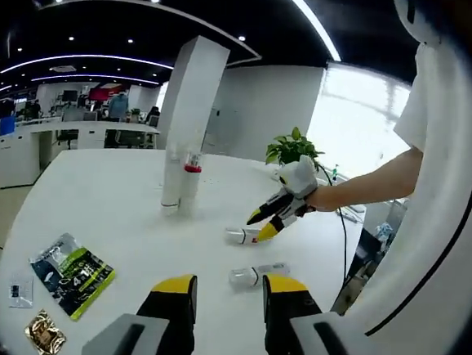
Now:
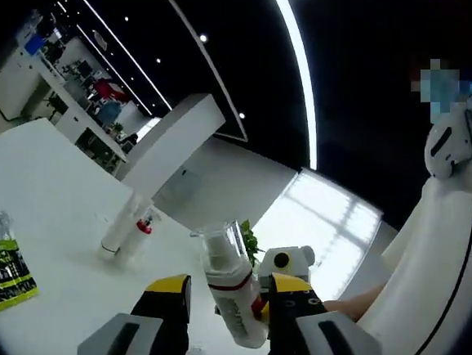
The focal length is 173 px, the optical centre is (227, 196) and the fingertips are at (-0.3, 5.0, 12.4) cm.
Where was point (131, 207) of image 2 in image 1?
[172, 156]
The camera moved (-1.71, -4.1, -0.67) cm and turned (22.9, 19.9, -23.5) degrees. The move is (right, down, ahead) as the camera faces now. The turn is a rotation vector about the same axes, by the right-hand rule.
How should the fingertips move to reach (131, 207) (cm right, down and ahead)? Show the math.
Same point in image 1: (172, 156)
Lens distortion: too large to triangulate
Estimated depth ≈ 31.2 cm
Right of the camera ≈ -19.4 cm
Down from the camera ≈ 2.2 cm
Offset = (right, down, depth) - fingertips = (-19.4, 2.2, 31.2) - (-0.3, 5.0, 12.4) = (-19.1, -2.8, 18.8) cm
Between the fingers? no
